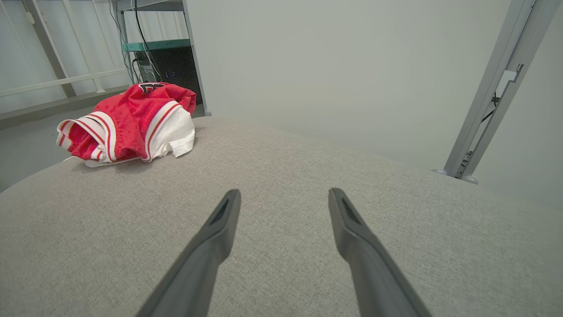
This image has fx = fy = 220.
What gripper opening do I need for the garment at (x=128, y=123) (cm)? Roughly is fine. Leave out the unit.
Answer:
11
